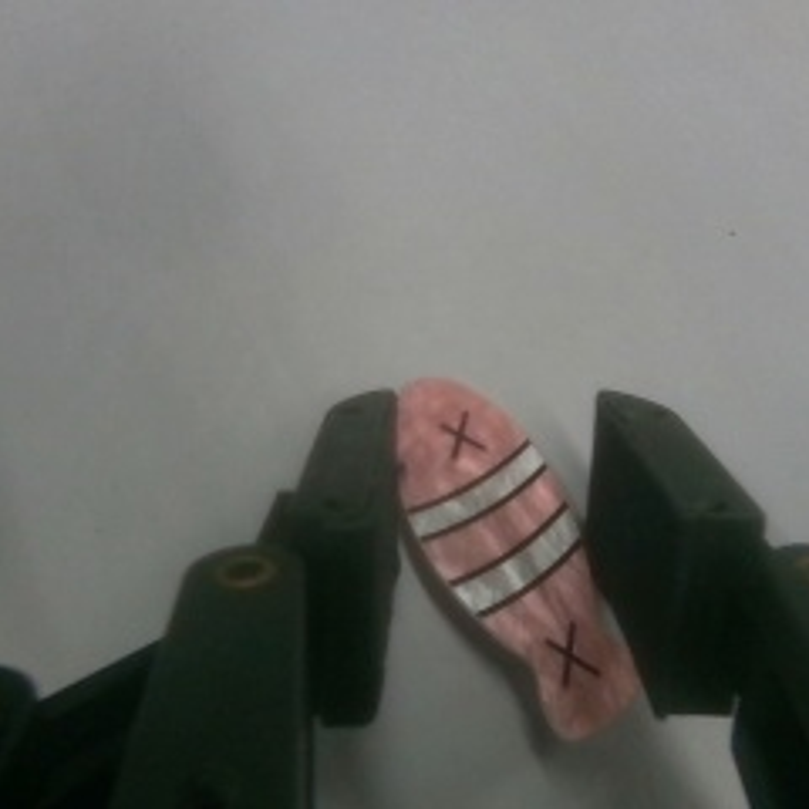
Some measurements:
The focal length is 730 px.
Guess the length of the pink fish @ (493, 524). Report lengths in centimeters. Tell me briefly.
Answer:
The span of the pink fish @ (493, 524) along its longest direction is 5.5 cm.
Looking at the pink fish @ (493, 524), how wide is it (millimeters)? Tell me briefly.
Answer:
The true width of the pink fish @ (493, 524) is 21 mm.
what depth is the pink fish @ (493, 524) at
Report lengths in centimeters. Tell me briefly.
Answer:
Seen from the camera, the pink fish @ (493, 524) lies at a depth of 10.7 cm.
